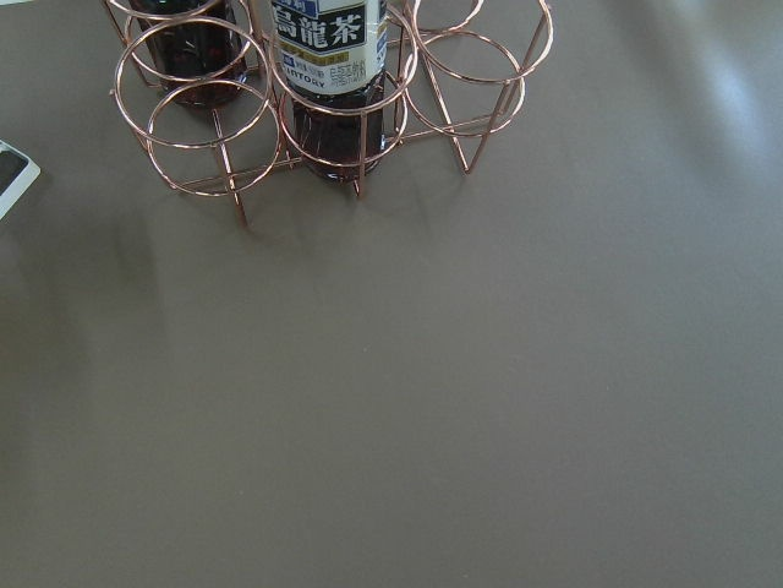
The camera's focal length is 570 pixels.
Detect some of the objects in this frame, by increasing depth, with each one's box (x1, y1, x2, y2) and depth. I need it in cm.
- dark bottle: [272, 0, 387, 181], 30.6 cm
- dark bottle: [130, 0, 247, 108], 38.6 cm
- copper wire bottle rack: [102, 0, 553, 225], 40.7 cm

